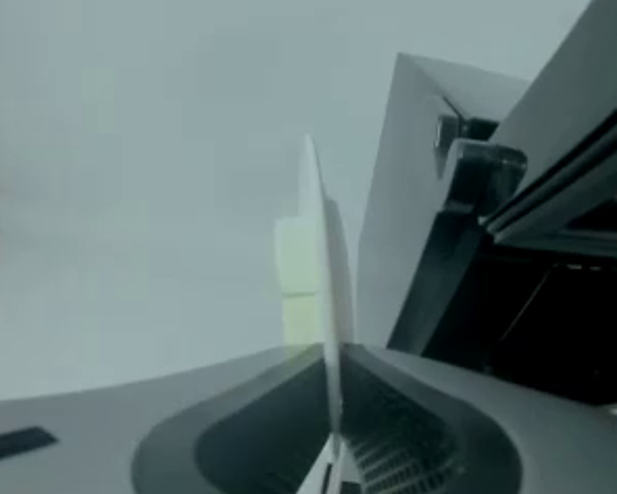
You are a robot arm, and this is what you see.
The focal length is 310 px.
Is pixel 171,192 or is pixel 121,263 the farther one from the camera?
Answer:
pixel 121,263
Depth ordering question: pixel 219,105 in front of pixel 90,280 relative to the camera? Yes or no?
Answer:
yes
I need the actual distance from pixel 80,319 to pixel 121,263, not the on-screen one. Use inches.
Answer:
8.7 inches
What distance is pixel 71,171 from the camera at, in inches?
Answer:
31.3 inches
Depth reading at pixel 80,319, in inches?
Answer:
32.6 inches
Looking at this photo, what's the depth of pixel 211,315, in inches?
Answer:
33.9 inches
